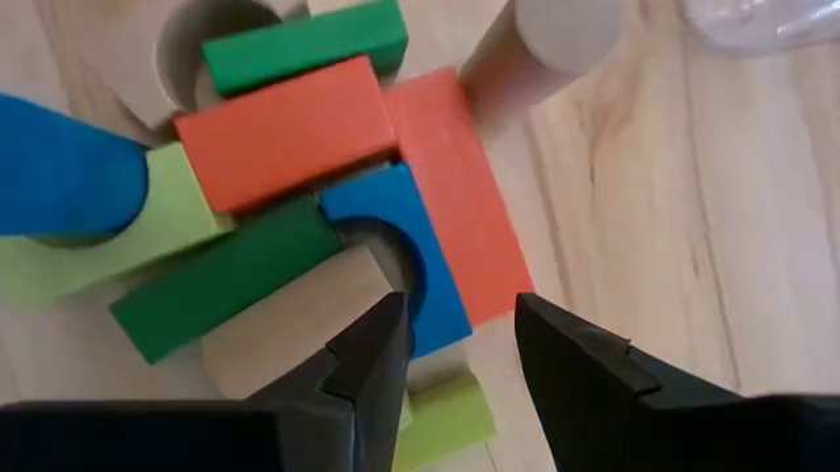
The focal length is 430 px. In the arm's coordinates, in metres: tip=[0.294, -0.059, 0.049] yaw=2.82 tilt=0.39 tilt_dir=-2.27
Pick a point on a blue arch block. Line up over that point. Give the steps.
Blue arch block: pixel (440, 286)
Spot straight below the gripper: (444, 296)
Error right in the image ~ -0.001 m
Error up in the image ~ 0.003 m
Image right, in the arm's axes = (cos(yaw), sin(yaw)) = (cos(2.82), sin(2.82)) = (-0.949, 0.316)
Image up, in the arm's axes = (-sin(yaw), cos(yaw)) = (-0.316, -0.949)
Move = error right * image right + error up * image up = -0.001 * (-0.949, 0.316) + 0.003 * (-0.316, -0.949) = (0.000, -0.003) m
New position = tip + move = (0.294, -0.059) + (0.000, -0.003) = (0.294, -0.062) m
Distance to move = sqrt(0.000**2 + (-0.003)**2) = 0.003 m
Lined up before the move (within 0.02 m)? 0.003 < 0.02, so yes
